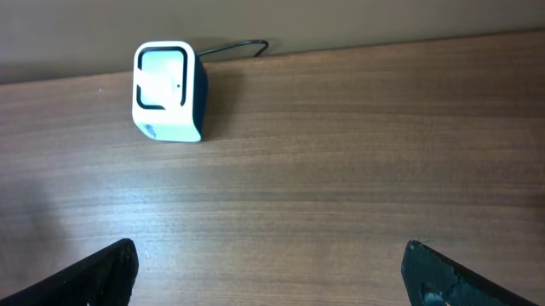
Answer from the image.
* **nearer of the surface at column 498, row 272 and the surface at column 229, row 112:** The surface at column 498, row 272
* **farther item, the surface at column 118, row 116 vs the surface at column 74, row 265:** The surface at column 118, row 116
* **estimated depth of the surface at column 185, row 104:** 14.4 inches
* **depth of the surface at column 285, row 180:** 15.0 inches
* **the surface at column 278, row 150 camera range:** 15.6 inches
